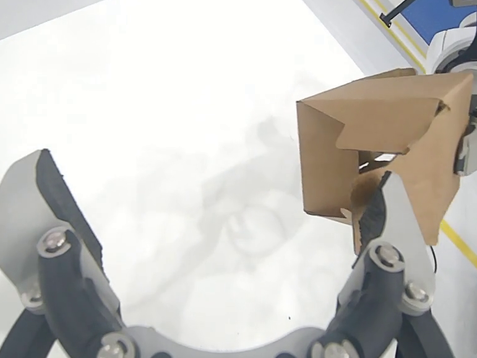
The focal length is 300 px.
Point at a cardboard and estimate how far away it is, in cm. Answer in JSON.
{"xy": [406, 113], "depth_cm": 14.2}
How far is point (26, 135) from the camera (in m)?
0.247
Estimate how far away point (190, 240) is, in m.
0.293
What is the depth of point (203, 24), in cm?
43.1
